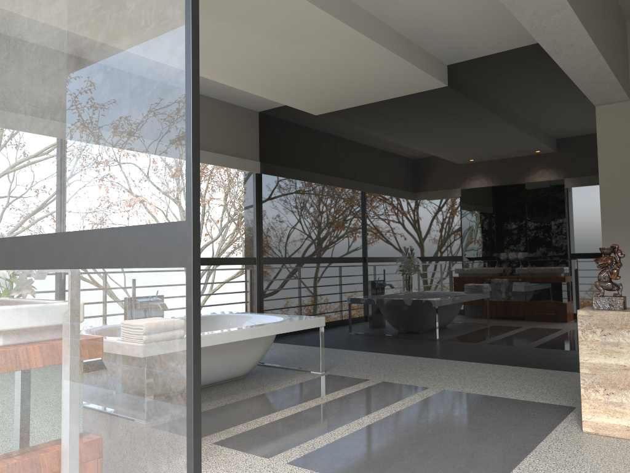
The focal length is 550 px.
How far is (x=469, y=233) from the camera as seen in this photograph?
5400 mm

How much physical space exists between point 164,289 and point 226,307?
19.8ft

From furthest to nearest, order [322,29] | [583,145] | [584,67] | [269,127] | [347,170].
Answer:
[269,127], [347,170], [583,145], [322,29], [584,67]

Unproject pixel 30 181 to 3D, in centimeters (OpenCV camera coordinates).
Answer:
(-235, -41, 451)

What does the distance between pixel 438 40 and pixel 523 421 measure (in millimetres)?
3339

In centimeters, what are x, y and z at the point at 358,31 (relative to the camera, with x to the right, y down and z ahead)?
(34, -155, 425)

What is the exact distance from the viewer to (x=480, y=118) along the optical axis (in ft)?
17.6

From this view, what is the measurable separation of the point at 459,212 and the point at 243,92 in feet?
9.29

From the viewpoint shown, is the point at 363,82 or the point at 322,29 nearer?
the point at 322,29

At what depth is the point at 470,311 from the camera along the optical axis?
537 cm

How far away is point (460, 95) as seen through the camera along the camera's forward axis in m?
5.51

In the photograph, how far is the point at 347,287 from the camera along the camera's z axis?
6253 millimetres

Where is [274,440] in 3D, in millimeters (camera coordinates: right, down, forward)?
(-227, 1181, 3076)

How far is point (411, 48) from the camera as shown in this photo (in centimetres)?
498

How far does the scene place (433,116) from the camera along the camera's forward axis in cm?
569

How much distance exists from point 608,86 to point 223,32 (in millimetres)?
3000

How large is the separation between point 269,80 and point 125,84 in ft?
6.30

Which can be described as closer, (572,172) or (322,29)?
(322,29)

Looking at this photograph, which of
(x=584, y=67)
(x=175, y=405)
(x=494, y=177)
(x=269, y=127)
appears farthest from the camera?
(x=269, y=127)

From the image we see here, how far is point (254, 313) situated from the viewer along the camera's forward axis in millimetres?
5413

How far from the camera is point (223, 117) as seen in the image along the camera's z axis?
6689mm

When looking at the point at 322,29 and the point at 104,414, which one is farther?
the point at 322,29

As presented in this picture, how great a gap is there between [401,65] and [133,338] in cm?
367
